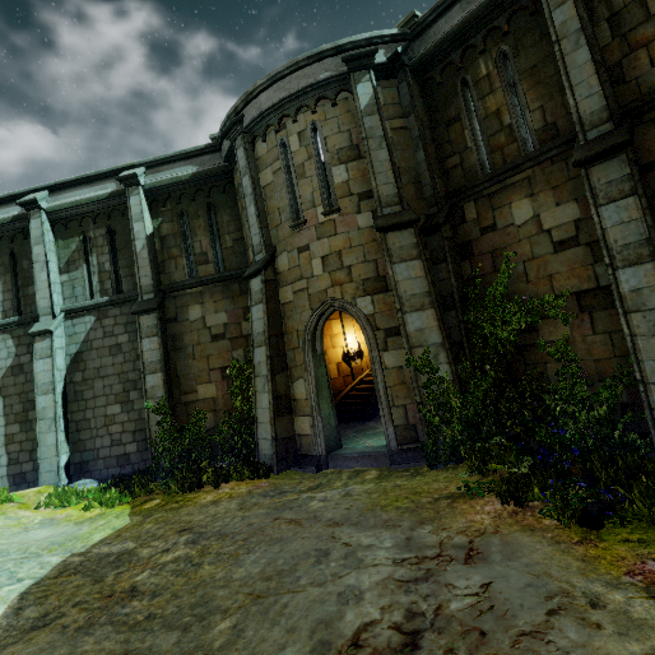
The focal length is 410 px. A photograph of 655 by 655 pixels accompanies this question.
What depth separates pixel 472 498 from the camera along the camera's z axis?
252 inches

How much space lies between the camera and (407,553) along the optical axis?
5204 mm

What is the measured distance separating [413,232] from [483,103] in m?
3.33

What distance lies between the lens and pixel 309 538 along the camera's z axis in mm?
6153

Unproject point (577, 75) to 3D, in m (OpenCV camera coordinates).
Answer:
(4.60, -4.66, 7.39)

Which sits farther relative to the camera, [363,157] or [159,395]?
[159,395]

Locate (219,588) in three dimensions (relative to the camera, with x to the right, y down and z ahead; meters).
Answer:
(-1.34, 3.21, 5.22)

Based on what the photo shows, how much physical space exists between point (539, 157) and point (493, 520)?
696cm

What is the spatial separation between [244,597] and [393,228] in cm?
751

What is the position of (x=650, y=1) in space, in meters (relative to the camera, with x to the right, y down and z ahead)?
(5.53, -5.60, 6.84)

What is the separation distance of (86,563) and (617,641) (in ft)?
22.9

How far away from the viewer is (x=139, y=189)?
13258mm

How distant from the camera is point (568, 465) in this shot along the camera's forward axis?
6.44 meters

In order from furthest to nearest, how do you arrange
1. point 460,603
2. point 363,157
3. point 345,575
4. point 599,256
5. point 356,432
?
1. point 356,432
2. point 363,157
3. point 599,256
4. point 345,575
5. point 460,603

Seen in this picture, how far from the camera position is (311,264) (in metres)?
10.6

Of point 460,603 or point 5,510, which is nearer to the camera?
point 460,603

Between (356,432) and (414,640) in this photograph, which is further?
(356,432)

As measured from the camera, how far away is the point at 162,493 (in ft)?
33.6

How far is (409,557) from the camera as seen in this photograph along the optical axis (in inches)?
201

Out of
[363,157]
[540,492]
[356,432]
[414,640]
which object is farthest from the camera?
[356,432]

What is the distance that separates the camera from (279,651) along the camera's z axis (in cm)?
388

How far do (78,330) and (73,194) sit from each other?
482cm

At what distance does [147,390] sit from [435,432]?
28.6ft
